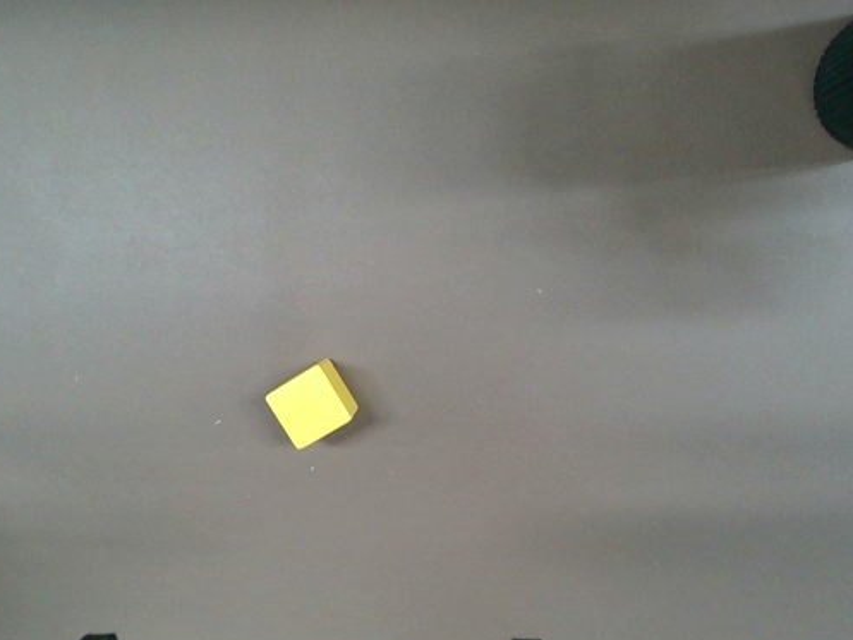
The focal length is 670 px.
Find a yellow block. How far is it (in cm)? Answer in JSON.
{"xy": [313, 404], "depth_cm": 49.7}
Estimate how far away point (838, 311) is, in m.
0.483
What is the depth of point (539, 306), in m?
0.510
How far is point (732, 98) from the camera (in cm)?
46.7
